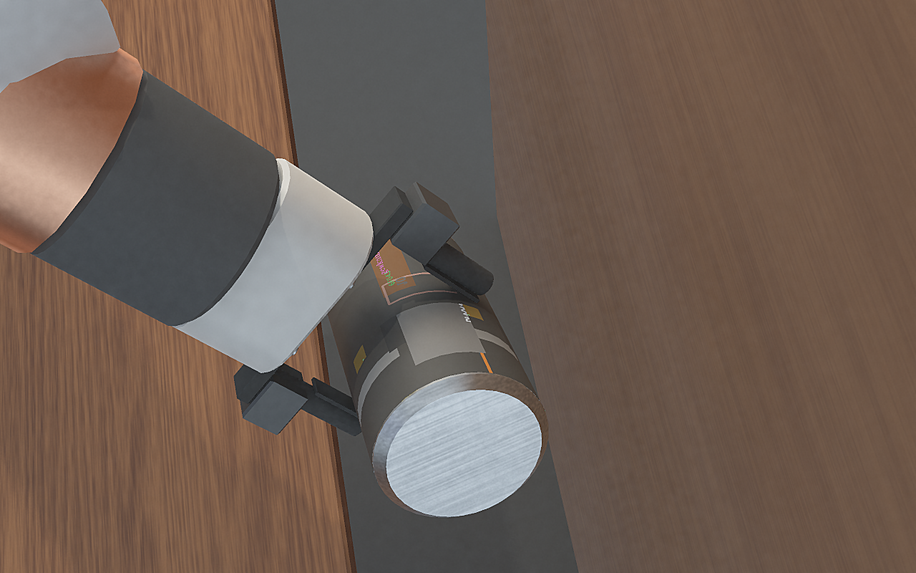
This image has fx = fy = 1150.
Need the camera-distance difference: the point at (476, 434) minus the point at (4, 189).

65 mm.

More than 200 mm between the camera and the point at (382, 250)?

Yes.

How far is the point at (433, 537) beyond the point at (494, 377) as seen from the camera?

1101 mm.

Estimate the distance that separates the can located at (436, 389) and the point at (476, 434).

25 mm.

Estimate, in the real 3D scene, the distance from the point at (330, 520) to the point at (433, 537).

954 mm.

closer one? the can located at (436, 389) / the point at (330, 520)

The can located at (436, 389).

